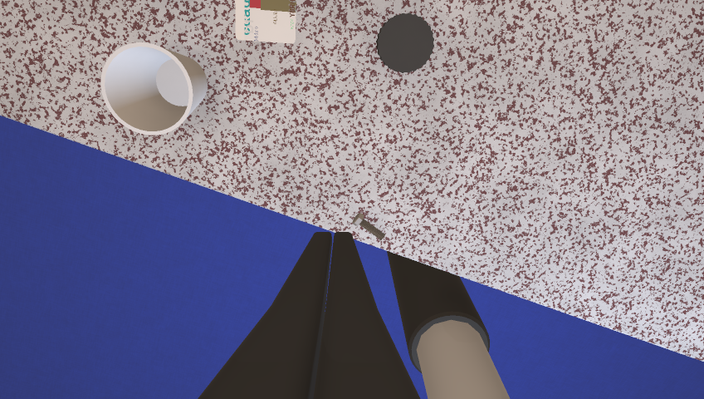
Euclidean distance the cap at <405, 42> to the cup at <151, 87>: 0.232 meters
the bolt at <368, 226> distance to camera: 0.472 meters
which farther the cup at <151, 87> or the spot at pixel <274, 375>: the cup at <151, 87>
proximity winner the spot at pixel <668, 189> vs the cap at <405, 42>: the cap at <405, 42>
